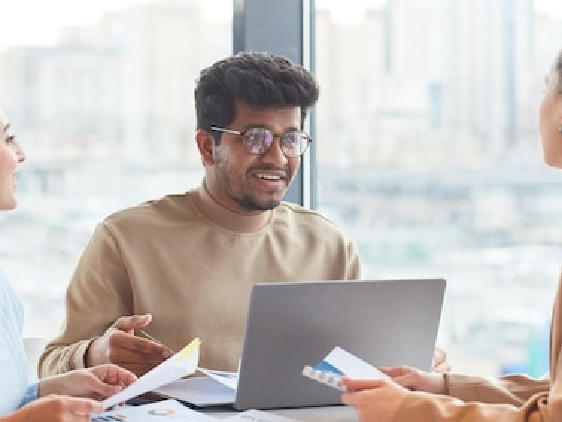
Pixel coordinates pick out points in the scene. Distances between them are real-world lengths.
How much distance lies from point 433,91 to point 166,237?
49.3 inches

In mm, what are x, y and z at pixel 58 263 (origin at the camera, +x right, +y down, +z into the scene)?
(-817, 192, 4500)

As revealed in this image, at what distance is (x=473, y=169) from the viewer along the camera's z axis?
3720mm

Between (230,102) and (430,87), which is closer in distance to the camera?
(230,102)

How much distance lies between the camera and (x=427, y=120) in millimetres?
3766

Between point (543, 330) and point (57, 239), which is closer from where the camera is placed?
point (543, 330)

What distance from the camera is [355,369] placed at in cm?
222

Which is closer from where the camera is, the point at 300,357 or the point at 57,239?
the point at 300,357

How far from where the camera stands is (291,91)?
9.16 feet

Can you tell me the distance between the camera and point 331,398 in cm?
241

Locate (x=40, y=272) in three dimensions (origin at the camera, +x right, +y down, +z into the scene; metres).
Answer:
(-0.89, 0.23, 4.52)

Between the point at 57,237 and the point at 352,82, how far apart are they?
133 cm

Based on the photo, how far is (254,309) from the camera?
2.18m

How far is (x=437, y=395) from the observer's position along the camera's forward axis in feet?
6.97

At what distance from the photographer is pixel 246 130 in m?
2.79

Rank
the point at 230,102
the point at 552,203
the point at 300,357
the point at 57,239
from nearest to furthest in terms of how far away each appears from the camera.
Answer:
1. the point at 300,357
2. the point at 230,102
3. the point at 552,203
4. the point at 57,239

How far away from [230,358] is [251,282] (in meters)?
0.18

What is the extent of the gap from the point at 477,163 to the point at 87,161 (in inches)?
58.5

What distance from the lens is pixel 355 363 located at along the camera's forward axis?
224 cm

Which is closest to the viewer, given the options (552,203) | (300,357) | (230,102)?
(300,357)

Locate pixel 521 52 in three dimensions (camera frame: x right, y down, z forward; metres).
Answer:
(0.71, -0.47, 3.63)

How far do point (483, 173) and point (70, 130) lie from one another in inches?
62.6

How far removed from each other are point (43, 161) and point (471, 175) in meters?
1.66
